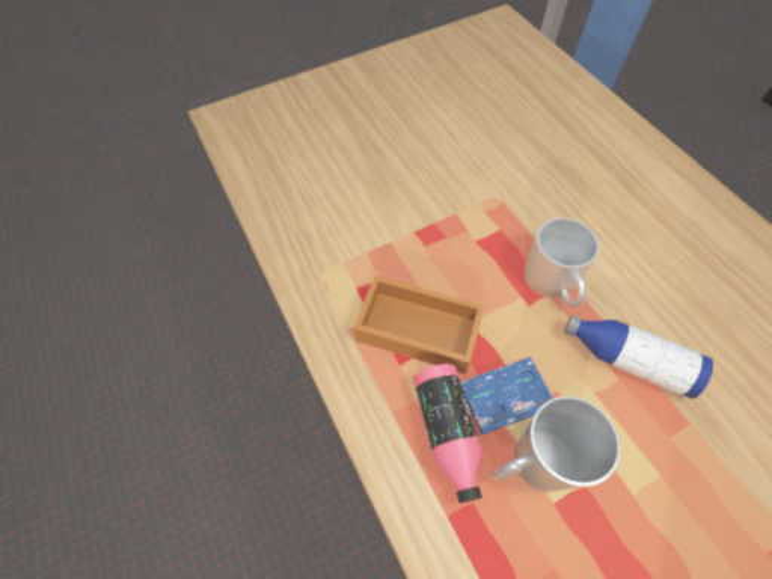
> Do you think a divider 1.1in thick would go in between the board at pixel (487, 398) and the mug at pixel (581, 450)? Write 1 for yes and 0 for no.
0
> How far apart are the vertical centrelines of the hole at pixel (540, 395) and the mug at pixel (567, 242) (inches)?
8.3
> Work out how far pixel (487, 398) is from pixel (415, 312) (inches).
6.7
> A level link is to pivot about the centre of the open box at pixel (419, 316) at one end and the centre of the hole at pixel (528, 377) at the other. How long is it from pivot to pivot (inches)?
6.9
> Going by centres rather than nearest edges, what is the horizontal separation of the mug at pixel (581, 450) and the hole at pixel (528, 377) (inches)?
4.4
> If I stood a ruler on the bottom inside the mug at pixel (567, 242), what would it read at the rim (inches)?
3.4
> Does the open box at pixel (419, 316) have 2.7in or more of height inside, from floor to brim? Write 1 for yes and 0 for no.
0
